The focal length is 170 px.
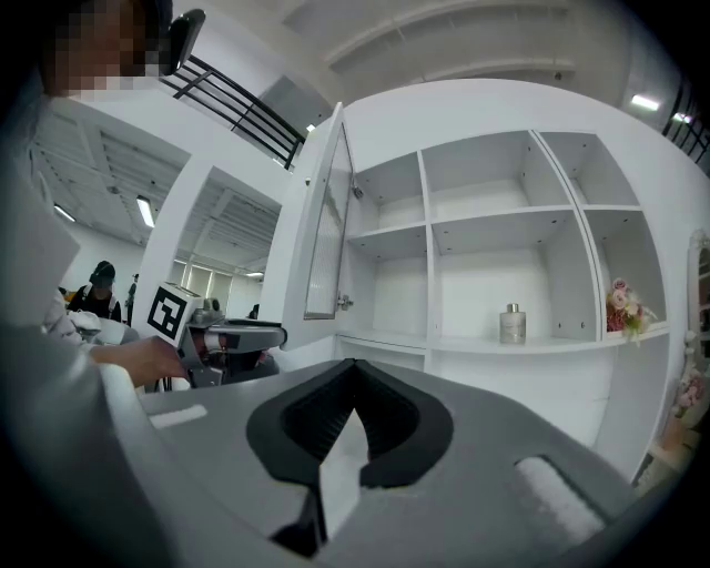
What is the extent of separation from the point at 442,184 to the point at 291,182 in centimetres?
155.4

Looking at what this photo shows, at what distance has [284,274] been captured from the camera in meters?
1.144

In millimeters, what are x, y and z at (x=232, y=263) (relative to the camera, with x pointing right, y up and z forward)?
(-3649, 530, 4297)

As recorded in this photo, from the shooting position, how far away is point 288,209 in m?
1.394

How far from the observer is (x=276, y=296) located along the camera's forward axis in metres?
1.140

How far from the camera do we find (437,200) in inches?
25.04

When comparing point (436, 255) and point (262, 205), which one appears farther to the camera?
point (262, 205)

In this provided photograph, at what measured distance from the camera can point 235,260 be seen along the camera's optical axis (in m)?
3.912

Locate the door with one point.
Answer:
(325, 221)

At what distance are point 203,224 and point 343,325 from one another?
300.1cm

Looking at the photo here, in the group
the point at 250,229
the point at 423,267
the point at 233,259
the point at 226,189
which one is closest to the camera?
the point at 423,267

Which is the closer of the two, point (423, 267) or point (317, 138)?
point (423, 267)

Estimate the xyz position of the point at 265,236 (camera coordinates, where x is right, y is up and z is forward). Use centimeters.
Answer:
(-151.2, 74.8, 256.9)

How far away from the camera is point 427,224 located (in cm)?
40.9

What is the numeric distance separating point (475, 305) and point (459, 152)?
52.7 centimetres

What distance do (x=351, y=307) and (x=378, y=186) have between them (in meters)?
0.529

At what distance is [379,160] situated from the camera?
0.866 metres

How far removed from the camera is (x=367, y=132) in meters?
1.018
